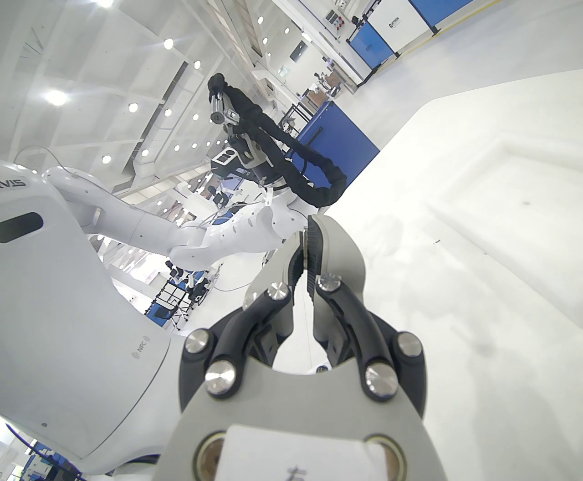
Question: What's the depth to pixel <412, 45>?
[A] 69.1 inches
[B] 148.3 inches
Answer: B

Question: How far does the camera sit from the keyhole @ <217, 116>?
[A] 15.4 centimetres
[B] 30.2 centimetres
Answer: B

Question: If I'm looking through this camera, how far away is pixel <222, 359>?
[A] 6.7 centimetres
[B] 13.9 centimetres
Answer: A

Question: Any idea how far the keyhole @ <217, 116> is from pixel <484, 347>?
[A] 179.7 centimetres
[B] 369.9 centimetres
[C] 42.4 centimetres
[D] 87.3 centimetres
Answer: C

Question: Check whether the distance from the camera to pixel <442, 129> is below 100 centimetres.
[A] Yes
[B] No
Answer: A

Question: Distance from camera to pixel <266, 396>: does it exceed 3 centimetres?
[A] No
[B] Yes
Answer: B

